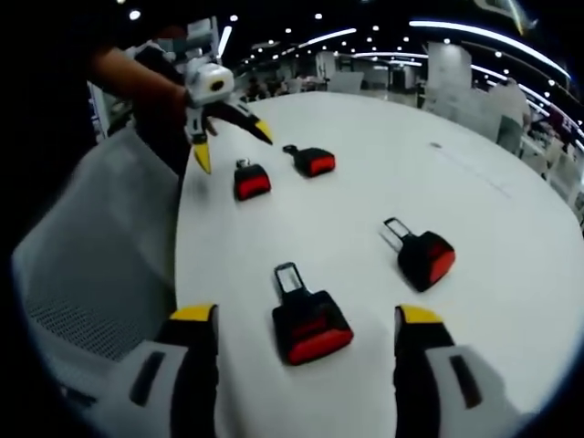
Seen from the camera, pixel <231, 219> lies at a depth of 0.243 m.
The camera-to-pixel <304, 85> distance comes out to 4.054 m.
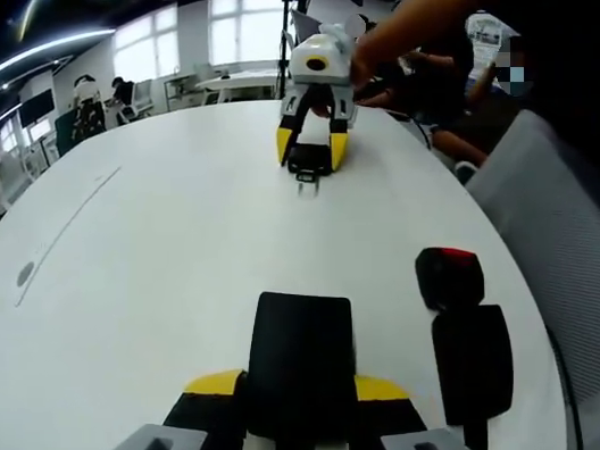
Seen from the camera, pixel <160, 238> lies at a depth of 0.192 m.
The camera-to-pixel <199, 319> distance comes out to 0.136 m.
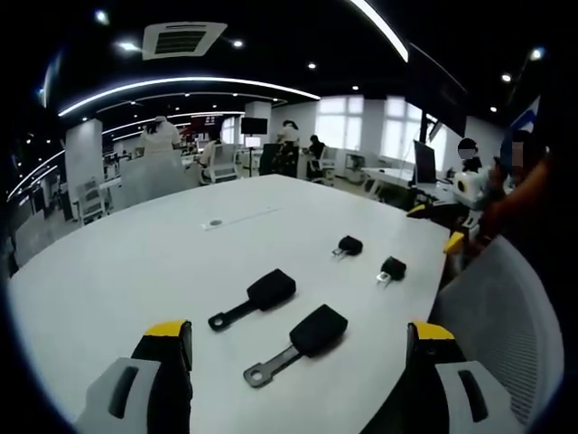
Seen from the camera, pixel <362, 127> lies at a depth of 4.295 m.
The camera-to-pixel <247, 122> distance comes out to 2.950 m.
